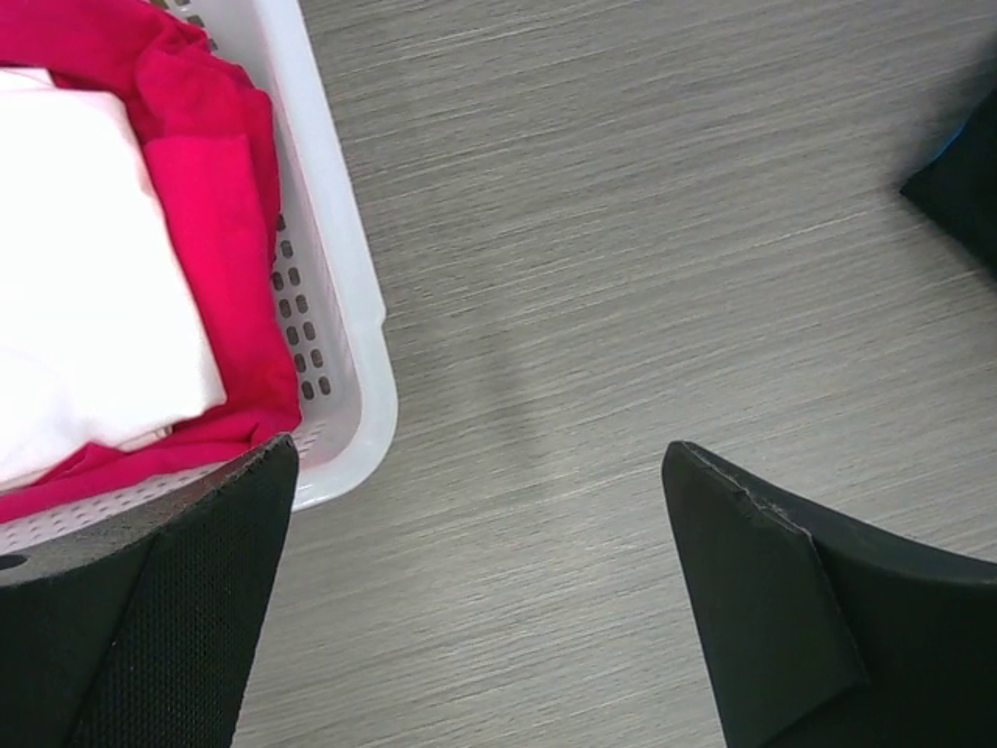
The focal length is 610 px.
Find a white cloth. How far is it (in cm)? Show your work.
Location: (105, 351)
Opposite edges: (112, 95), (112, 446)
Size in the image = 446 - 95 = 351 px
True size ≈ 16.7 cm
Depth = focal length × true size / size in the image = 610 × 16.7 / 351 = 29.0 cm
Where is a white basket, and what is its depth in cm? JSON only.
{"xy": [348, 295], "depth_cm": 24.4}
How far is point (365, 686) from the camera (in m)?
0.335
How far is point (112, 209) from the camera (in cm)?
28.0
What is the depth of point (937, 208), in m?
0.336
